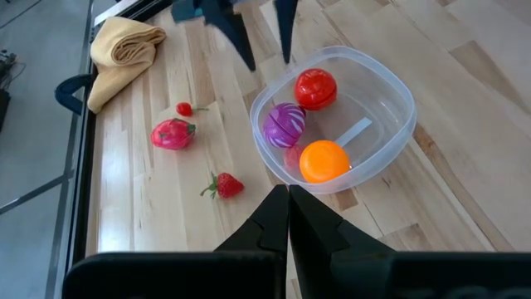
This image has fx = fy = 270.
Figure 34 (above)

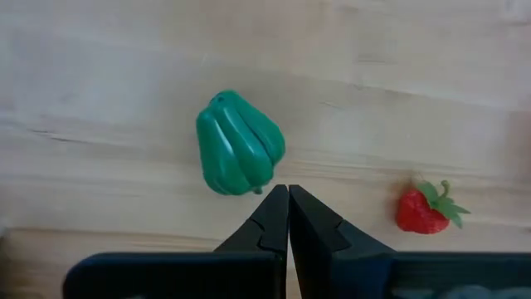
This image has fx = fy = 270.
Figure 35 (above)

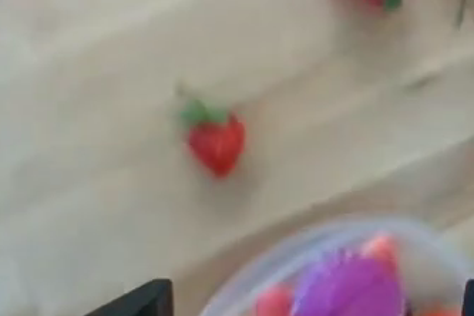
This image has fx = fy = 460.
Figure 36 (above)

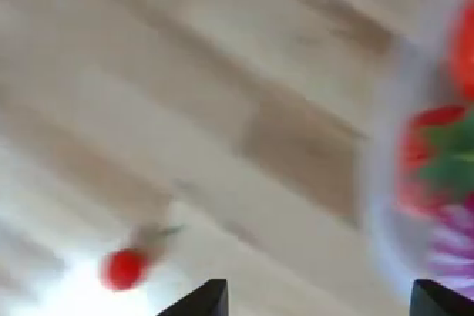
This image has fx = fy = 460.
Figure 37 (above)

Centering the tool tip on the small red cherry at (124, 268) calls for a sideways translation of 104 mm left.
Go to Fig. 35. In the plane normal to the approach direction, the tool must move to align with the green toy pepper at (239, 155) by 24 mm left and 8 mm up.
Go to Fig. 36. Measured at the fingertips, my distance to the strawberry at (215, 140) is 154 mm.
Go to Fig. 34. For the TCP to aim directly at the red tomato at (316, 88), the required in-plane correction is 47 mm right and 17 mm up.
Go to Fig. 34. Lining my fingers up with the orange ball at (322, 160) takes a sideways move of 46 mm right.
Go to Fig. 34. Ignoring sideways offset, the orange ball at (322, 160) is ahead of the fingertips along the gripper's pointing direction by 159 mm.
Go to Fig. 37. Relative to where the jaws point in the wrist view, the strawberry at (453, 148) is 24 mm up.
